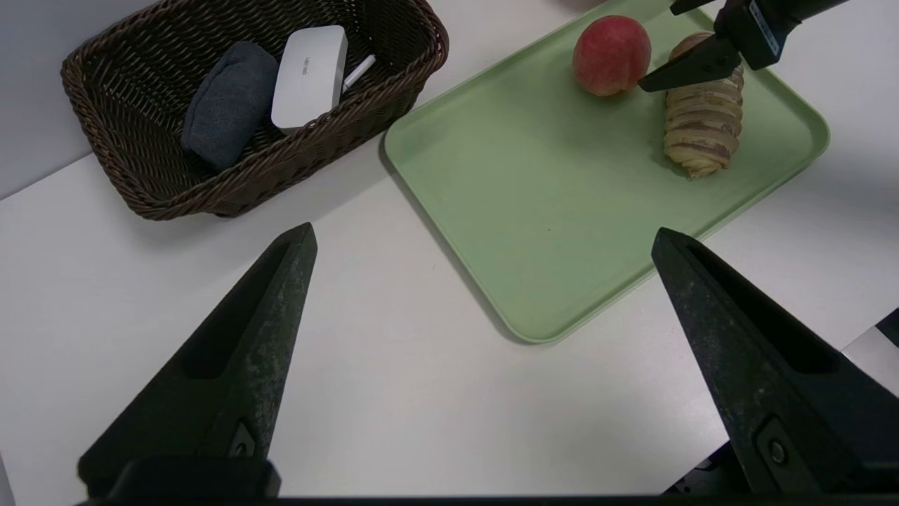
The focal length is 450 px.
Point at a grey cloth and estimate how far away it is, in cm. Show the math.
Position in the image: (229, 107)
Edges: (196, 153), (268, 53)
Size in pixels = √((268 − 196)² + (153 − 53)²) = 123 px
Real size ≈ 12.2 cm
Depth = focal length × real size / size in pixels = 450 × 12.2 / 123 = 44.6 cm
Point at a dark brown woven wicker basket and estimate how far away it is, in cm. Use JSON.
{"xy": [135, 71], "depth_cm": 42.2}
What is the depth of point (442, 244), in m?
0.43
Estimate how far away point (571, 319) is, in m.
0.40
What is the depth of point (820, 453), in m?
0.07
